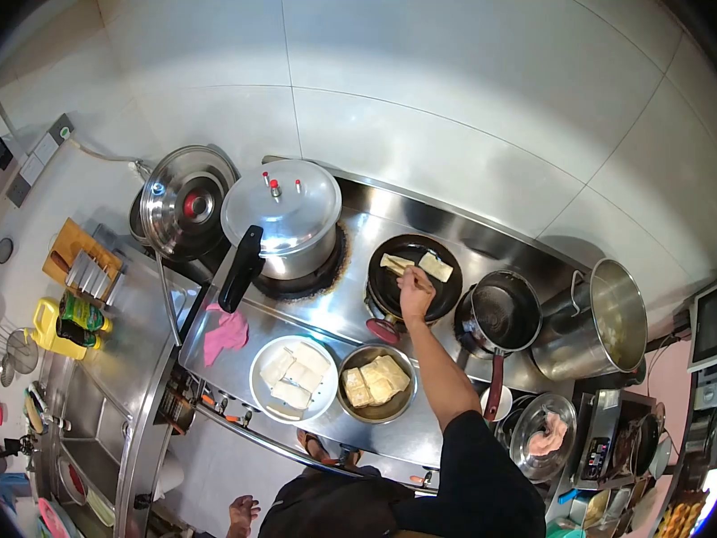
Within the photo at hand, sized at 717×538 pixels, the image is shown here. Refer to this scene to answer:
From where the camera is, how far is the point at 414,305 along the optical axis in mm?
602

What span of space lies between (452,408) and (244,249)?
0.513m

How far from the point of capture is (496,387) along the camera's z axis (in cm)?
56.0

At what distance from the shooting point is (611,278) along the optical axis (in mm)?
562

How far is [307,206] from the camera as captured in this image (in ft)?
2.103

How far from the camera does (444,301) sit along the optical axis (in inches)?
28.82

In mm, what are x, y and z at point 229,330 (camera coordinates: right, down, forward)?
(-390, 184, 754)

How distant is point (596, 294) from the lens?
1.804 feet

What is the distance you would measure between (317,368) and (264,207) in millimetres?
422

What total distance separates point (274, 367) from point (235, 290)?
0.800 feet

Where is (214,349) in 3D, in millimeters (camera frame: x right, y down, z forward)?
(-445, 244, 737)

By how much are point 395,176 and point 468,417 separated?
680 mm

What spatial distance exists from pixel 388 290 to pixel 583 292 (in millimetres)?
585

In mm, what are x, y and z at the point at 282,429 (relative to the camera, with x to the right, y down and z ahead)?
(-415, 870, 1276)

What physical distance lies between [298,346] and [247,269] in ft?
0.815

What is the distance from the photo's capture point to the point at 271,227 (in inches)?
24.12

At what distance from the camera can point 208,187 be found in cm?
85.4

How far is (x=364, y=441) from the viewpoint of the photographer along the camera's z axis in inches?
26.29
